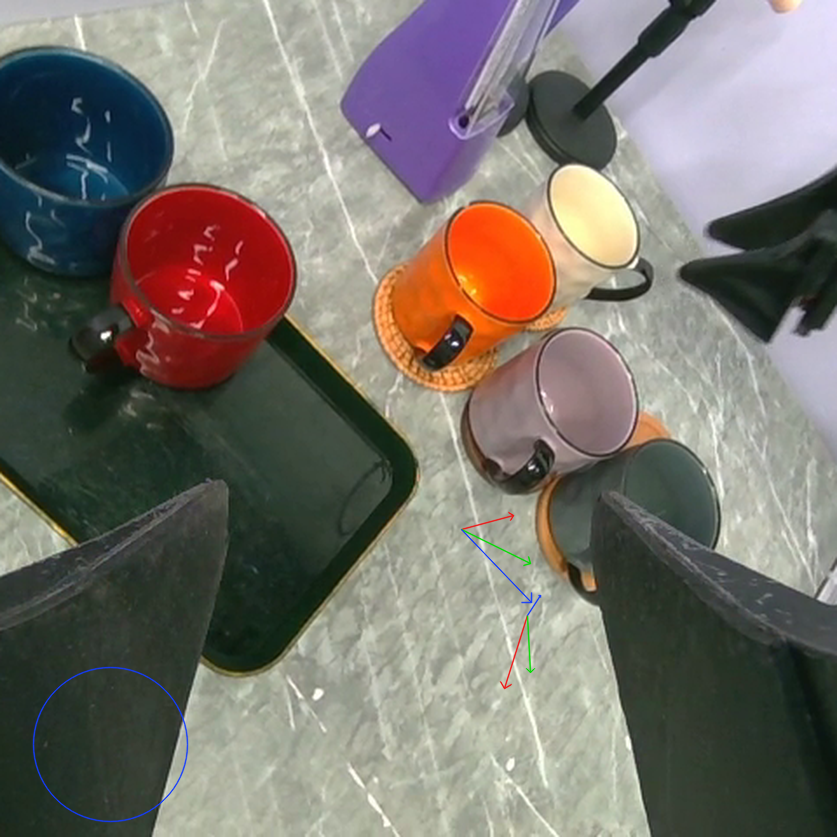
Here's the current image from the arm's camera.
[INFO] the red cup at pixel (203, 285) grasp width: 8.1 centimetres
